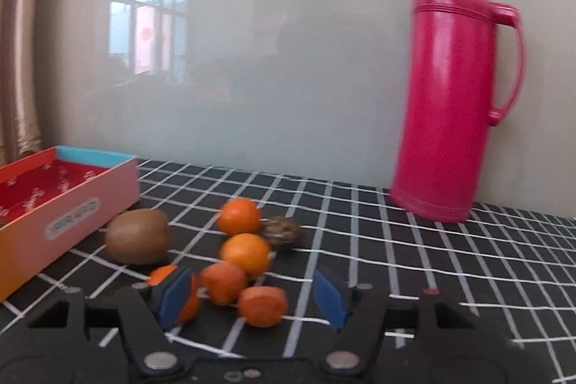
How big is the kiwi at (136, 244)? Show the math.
True size ~ 4.9 cm
Edges: (135, 209), (138, 266)
Size in the image = sqrt((138 - 135)**2 + (266 - 209)**2) = 57 px
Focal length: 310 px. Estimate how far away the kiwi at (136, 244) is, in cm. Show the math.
Distance = focal length * true size / size in the image = 310 * 4.9 / 57 = 26.6 cm
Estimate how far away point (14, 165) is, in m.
0.331
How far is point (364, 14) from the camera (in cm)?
40.1
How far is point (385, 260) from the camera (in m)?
0.288
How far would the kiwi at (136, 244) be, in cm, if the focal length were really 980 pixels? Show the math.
Distance = focal length * true size / size in the image = 980 * 4.9 / 57 = 84.2 cm
